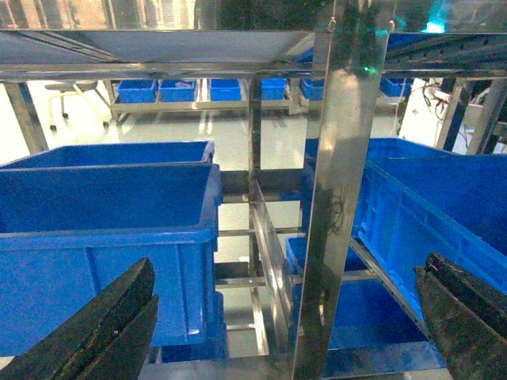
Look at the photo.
In the gripper's frame, the post at 354,51 sits relative to its pointing line, up or down, at 4.8cm up.
Ignoring sideways offset, the post at 354,51 is ahead of the fingertips along the approach axis by 14.1cm.
The crate at 59,241 lies roughly 32.8cm from the fingertips.
To grasp the post at 354,51, the jaws have to slide right.
